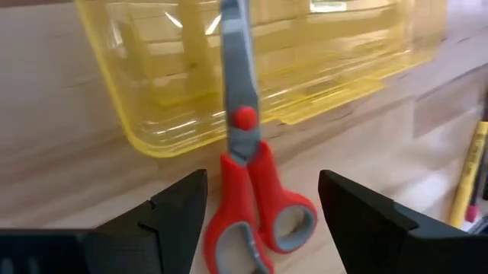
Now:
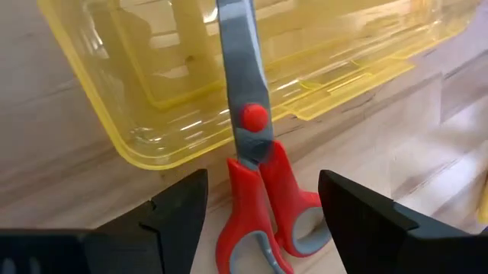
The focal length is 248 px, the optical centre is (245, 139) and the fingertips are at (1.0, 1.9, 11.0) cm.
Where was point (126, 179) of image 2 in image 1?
[128, 166]
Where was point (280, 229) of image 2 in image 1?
[263, 224]
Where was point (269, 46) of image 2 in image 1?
[264, 60]
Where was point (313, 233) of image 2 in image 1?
[293, 232]
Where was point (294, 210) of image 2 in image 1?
[277, 207]
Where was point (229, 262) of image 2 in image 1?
[215, 251]
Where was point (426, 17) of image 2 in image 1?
[399, 46]
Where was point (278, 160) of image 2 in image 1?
[264, 159]
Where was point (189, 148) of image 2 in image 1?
[186, 142]
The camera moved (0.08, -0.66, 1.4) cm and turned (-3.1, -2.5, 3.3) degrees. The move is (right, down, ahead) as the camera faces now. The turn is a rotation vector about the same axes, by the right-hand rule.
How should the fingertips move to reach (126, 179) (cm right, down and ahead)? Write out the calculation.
Match in image 1: (128, 166)
Lens distortion: small
Without the rotation = (128, 166) rotated by (3.1, 2.5, -3.3) degrees = (143, 158)
Shift in y = 158 - 179 = -21 px
Pixels from centre = 158 - 139 = 19 px
Depth = (focal length × move down - pixels from centre × move ahead) / shift = (248 × (-0.66) - 19 × 1.4) / (-21) = (-163.68 - 26.6) / (-21) = -190.28 / (-21) = 9.1 cm
Right of the camera = (x - centre x) × depth / focal length = (126 - 245) × 9.1 / 248 = -4.4 cm
Down from the camera = (y - centre y) × depth / focal length = (179 - 139) × 9.1 / 248 = 1.5 cm
From the fingertips = (right, down, depth) - fingertips = (-4.4, 1.5, 9.1) - (1.0, 1.9, 11.0) = (-5.4, -0.4, -1.9) cm
Would closing now pinch that exact spot? no
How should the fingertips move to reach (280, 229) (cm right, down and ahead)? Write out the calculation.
Match in image 1: (263, 224)
Lens distortion: small
Without the rotation = (263, 224) rotated by (3.1, 2.5, -3.3) degrees = (278, 208)
Shift in y = 208 - 229 = -21 px
Pixels from centre = 208 - 139 = 69 px
Depth = (focal length × move down - pixels from centre × move ahead) / shift = (248 × (-0.66) - 69 × 1.4) / (-21) = (-163.68 - 96.6) / (-21) = -260.28 / (-21) = 12.4 cm
Right of the camera = (x - centre x) × depth / focal length = (280 - 245) × 12.4 / 248 = 1.8 cm
Down from the camera = (y - centre y) × depth / focal length = (229 - 139) × 12.4 / 248 = 4.5 cm
From the fingertips = (right, down, depth) - fingertips = (1.8, 4.5, 12.4) - (1.0, 1.9, 11.0) = (0.8, 2.6, 1.4) cm
Would closing now pinch that exact spot? no
